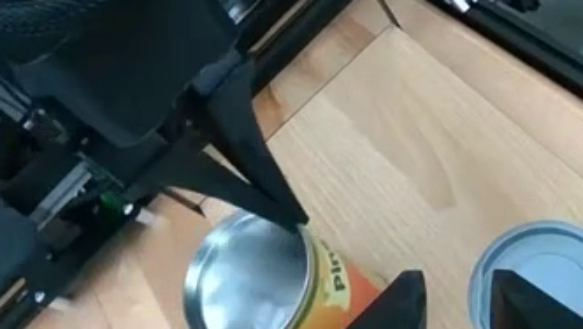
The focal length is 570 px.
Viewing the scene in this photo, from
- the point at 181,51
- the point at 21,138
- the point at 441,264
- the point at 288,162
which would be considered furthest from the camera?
the point at 21,138

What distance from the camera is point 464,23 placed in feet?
1.473

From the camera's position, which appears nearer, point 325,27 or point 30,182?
point 30,182

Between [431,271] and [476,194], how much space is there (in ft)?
0.173

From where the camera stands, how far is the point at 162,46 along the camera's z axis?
0.165 m

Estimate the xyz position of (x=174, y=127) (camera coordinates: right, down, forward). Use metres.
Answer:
(-0.040, -0.013, 0.216)

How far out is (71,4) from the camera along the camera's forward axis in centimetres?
15.0

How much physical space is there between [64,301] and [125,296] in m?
0.068

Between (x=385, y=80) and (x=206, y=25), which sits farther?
(x=385, y=80)

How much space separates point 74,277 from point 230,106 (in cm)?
36.2

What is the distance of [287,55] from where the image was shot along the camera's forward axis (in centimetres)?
51.9

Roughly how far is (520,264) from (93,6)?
7.49 inches

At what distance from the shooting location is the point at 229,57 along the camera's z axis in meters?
0.221

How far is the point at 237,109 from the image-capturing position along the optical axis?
224 millimetres

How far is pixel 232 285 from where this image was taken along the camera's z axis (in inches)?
10.53

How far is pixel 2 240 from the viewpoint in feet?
0.687

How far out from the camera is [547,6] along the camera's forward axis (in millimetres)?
1361

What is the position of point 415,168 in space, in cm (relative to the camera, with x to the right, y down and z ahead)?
(7.8, 0.2, 35.2)

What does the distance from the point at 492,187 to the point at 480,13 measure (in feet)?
0.604

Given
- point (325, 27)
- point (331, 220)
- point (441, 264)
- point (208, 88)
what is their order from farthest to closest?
1. point (325, 27)
2. point (331, 220)
3. point (441, 264)
4. point (208, 88)

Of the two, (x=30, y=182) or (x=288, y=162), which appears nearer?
(x=30, y=182)

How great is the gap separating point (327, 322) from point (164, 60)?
14.0 centimetres

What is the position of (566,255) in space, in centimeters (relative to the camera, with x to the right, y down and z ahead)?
(11.8, 3.9, 22.7)
